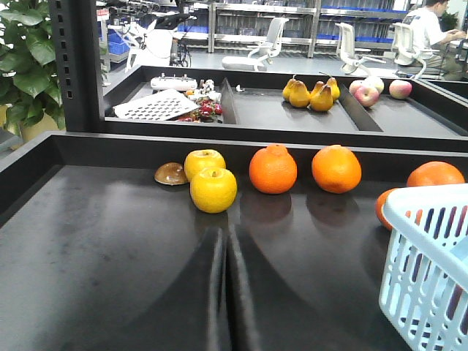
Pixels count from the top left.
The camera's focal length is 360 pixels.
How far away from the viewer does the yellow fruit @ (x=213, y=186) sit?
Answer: 24.4 inches
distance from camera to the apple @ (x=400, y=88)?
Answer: 56.4 inches
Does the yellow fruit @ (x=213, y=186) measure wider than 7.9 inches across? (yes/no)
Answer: No
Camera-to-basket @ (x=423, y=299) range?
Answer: 14.7 inches
